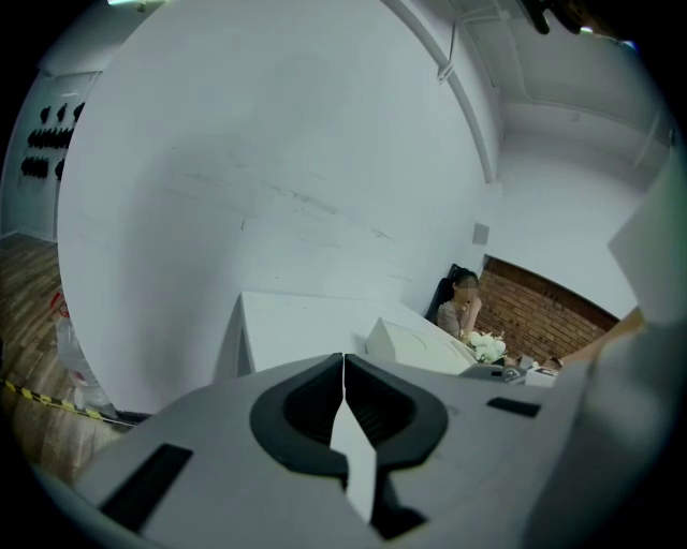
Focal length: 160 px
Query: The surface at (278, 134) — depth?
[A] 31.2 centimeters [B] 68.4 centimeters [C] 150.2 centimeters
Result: [A] 31.2 centimeters
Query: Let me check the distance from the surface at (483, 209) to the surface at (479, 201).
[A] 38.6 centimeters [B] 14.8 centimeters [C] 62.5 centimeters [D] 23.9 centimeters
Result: [B] 14.8 centimeters
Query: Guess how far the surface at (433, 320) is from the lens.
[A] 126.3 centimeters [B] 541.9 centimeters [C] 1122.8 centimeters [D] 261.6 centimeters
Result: [A] 126.3 centimeters
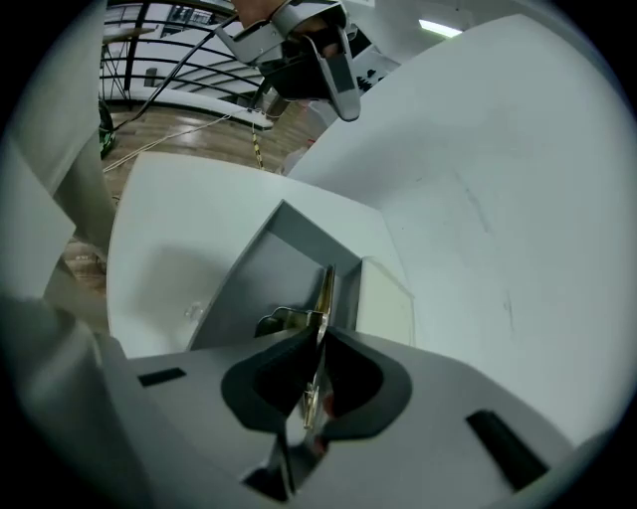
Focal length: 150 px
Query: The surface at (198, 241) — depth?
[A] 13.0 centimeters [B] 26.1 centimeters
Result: [A] 13.0 centimeters
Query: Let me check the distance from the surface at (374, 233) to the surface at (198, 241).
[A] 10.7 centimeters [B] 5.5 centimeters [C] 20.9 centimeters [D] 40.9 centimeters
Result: [D] 40.9 centimeters
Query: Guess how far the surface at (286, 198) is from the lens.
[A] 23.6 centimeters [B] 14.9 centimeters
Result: [A] 23.6 centimeters
